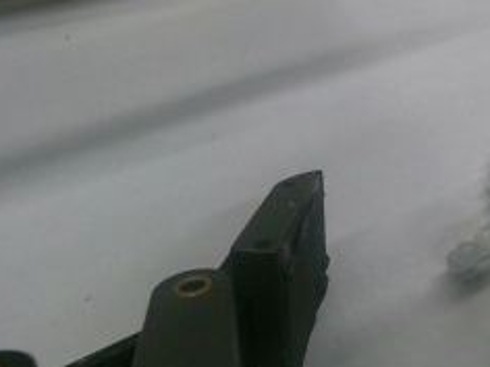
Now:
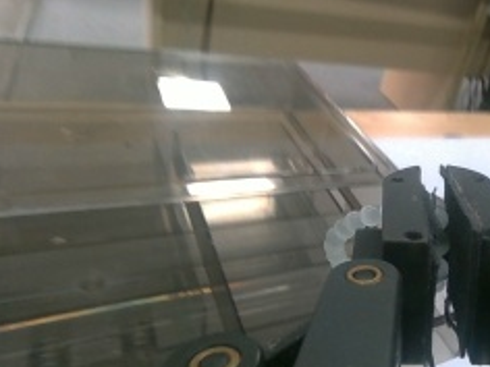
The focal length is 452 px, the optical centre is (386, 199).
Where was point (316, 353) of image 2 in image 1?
on the gripper
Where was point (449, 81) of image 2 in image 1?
out of view
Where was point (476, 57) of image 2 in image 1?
out of view
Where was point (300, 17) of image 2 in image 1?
out of view
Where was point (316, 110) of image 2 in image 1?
out of view
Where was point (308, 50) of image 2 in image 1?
out of view
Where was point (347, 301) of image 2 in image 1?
on the gripper
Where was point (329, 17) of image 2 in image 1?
out of view
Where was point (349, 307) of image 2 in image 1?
on the gripper
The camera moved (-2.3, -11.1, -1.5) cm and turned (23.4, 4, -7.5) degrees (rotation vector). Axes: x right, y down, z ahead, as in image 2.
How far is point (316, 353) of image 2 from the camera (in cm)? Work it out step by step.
Match in image 1: it moves with the camera, so can't triangulate
Depth by eye ≈ 5.7 cm
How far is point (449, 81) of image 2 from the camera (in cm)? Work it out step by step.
Match in image 1: out of view, so can't triangulate
Depth by eye ≈ 183.7 cm
